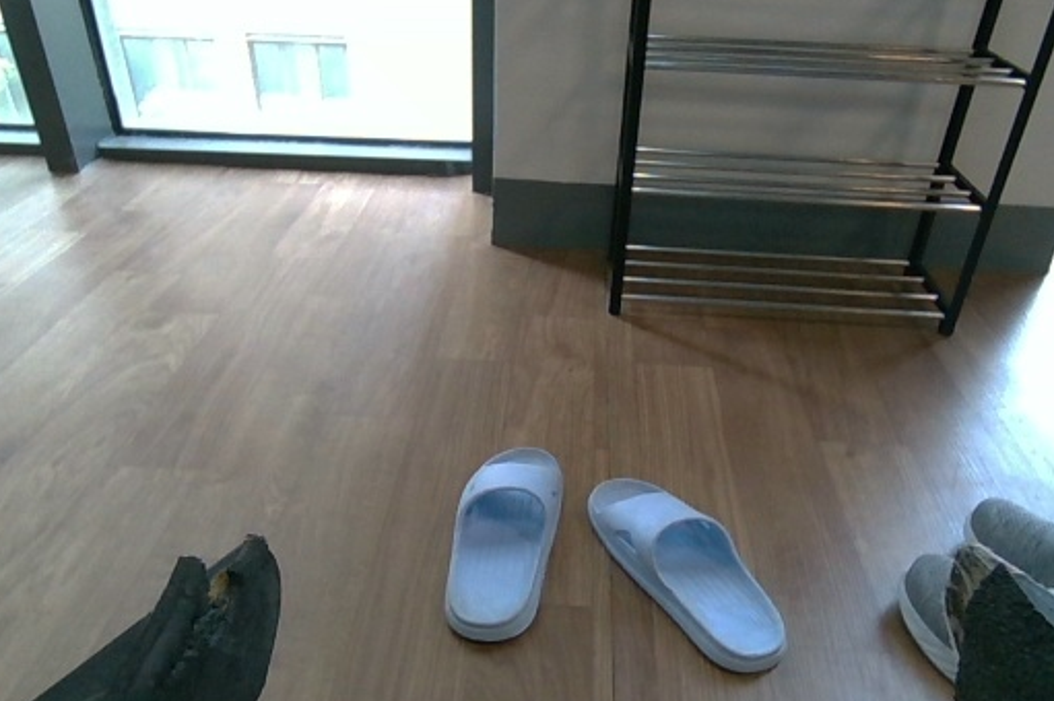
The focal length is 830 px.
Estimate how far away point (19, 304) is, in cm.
118.5
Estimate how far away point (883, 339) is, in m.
1.117
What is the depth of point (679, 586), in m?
0.711
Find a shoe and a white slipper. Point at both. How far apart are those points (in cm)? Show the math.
Shoe: pixel (1011, 526), depth: about 71.9 cm
White slipper: pixel (677, 551), depth: about 74.0 cm
Difference across the image: about 29.3 cm
Depth difference = 74.0 - 71.9 = 2.1 cm
Distance = sqrt(difference across the image^2 + depth difference^2) = sqrt(29.3^2 + 2.1^2) = 29.4 cm
